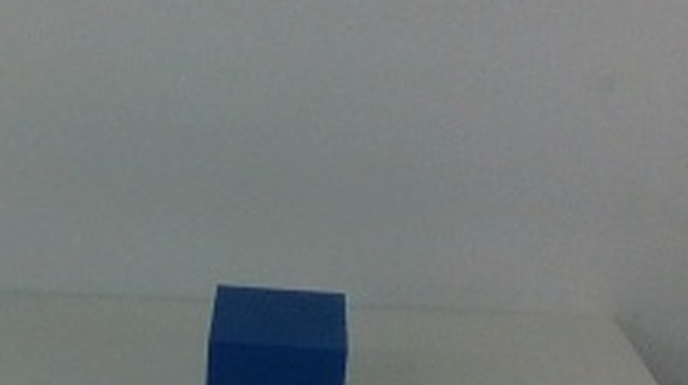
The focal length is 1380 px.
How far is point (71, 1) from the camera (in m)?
0.597
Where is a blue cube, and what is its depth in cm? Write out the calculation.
Position in the image: (276, 352)
Edges: (210, 372), (344, 381)
Span in pixels = sqrt((344 - 210)^2 + (381 - 372)^2) = 134 px
Actual span ≈ 4.8 cm
Depth = focal length * actual span / span in pixels = 1380 * 4.8 / 134 = 49.4 cm
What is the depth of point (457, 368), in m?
0.602
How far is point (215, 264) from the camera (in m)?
0.649
